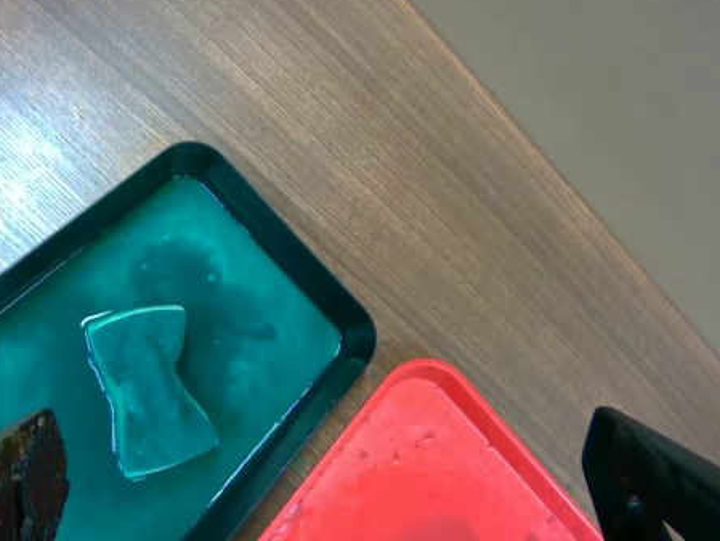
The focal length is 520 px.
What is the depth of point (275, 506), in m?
0.33
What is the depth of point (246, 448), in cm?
33.3
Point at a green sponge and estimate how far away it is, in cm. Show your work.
Location: (162, 431)
Edges: (130, 310), (171, 465)
Apparent span = √((171 - 130)² + (465 - 310)²) = 160 px
Actual span ≈ 9.0 cm
Distance = focal length × actual span / apparent span = 520 × 9.0 / 160 = 29.2 cm
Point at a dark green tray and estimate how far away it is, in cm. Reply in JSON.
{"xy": [182, 241], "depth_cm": 34.8}
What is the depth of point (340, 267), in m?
0.40
